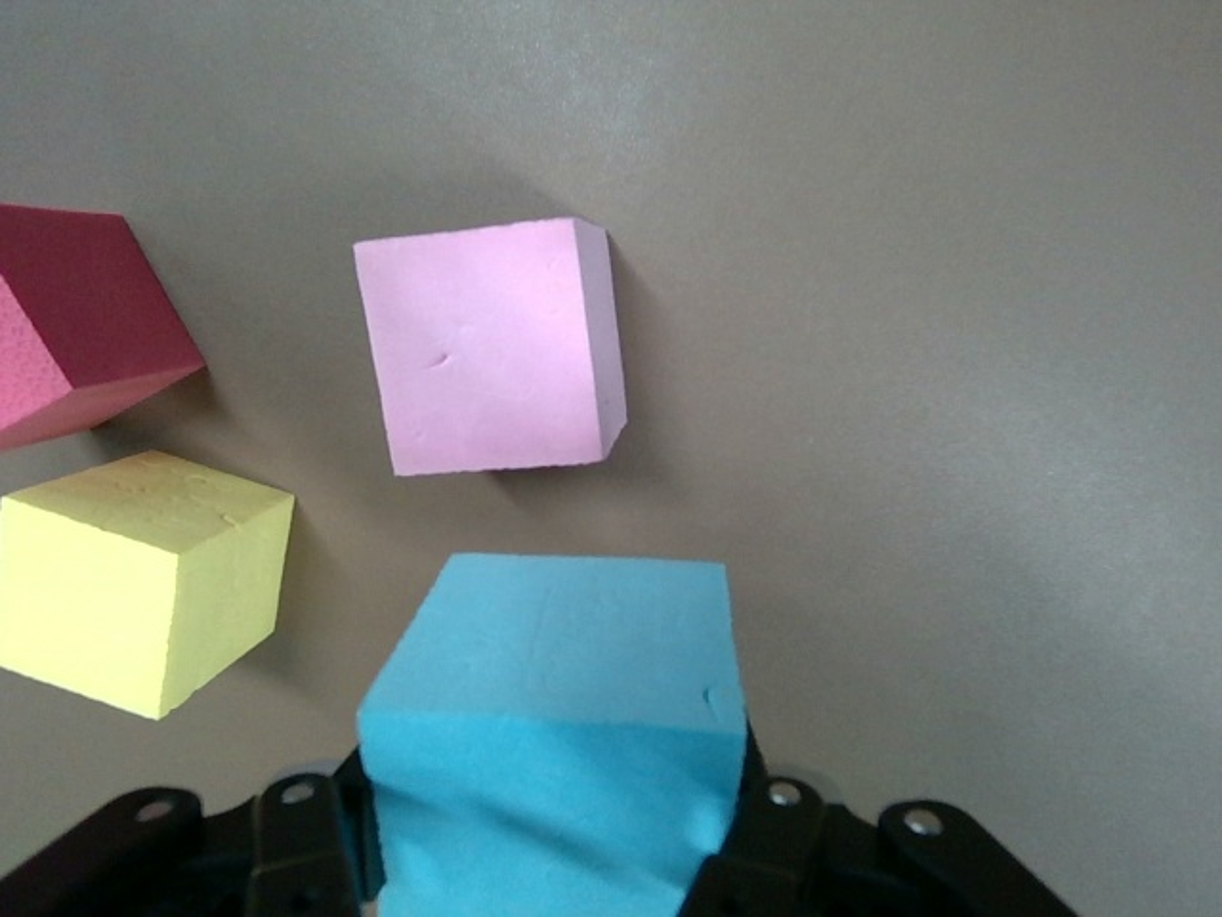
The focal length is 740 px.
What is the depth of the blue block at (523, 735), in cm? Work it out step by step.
Actual size ~ 6.3 cm
Edge pixels: (359, 735), (745, 735)
Size in pixels = 745 - 359 = 386 px
Depth = focal length * actual size / size in pixels = 740 * 6.3 / 386 = 12.1 cm
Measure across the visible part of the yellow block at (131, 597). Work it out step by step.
Actual size ~ 9.0 cm
Edge pixels: (115, 706), (154, 453)
Size in pixels = sqrt((154 - 115)**2 + (706 - 453)**2) = 256 px
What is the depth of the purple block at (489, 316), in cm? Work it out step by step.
Actual size ~ 6.1 cm
Edge pixels: (479, 229), (507, 467)
Size in pixels = sqrt((507 - 479)**2 + (467 - 229)**2) = 240 px
Depth = focal length * actual size / size in pixels = 740 * 6.1 / 240 = 18.8 cm
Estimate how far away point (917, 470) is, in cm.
24.7
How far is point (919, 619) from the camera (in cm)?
26.0
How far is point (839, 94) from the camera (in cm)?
22.2
